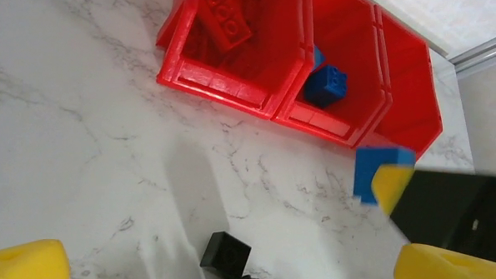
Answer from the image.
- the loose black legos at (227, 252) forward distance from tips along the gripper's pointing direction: 130 millimetres
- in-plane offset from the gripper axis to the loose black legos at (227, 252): 4 millimetres left; 131 millimetres down
